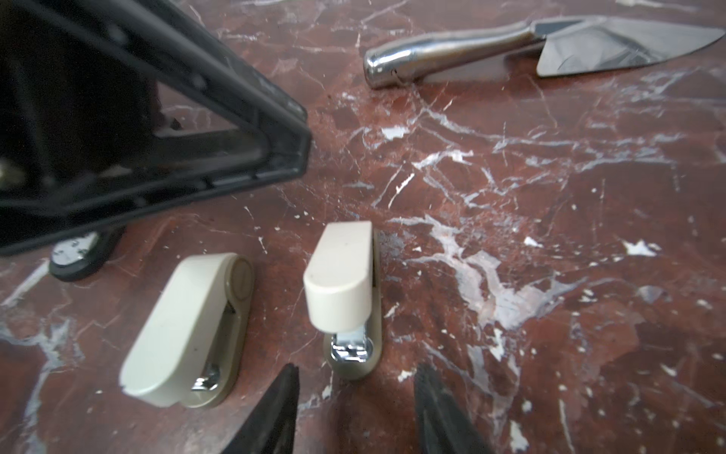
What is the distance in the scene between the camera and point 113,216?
0.224ft

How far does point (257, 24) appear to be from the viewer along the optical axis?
0.35 metres

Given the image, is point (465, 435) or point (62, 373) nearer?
point (465, 435)

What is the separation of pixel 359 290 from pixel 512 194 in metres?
0.13

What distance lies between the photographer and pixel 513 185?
0.16 m

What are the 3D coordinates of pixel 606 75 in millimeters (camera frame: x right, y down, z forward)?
(202, -115, 204)

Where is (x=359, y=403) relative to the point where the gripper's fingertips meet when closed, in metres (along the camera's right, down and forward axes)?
(0.003, 0.021, 0.018)

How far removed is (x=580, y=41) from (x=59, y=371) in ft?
1.31

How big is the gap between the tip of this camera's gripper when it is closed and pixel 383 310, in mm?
42

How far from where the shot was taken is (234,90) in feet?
0.22

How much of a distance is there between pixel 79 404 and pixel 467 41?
0.33m

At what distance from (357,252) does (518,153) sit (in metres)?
0.15

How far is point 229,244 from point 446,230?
13.7cm

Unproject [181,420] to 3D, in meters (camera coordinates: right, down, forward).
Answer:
(-0.079, 0.083, 0.118)

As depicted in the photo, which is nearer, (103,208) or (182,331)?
(103,208)

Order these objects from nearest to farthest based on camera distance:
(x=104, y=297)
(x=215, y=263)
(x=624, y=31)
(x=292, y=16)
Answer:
1. (x=215, y=263)
2. (x=104, y=297)
3. (x=624, y=31)
4. (x=292, y=16)

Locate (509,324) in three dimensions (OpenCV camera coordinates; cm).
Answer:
(7.4, 4.3, 12.1)

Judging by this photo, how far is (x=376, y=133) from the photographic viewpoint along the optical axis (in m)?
0.20

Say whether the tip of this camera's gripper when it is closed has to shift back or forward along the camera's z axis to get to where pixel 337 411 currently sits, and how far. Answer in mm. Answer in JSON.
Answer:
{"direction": "forward", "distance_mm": 18}

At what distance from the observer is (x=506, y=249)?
0.14 metres

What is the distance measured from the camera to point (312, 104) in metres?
0.24

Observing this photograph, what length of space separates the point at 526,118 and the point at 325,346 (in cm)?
20.4

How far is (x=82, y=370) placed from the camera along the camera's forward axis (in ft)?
0.45

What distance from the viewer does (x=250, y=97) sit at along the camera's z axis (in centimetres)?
6.8

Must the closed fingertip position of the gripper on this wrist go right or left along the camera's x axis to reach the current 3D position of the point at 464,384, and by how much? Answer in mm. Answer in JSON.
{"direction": "right", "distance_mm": 49}

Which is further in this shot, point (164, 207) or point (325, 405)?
point (325, 405)

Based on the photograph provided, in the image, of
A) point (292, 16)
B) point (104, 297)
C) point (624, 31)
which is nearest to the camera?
point (104, 297)
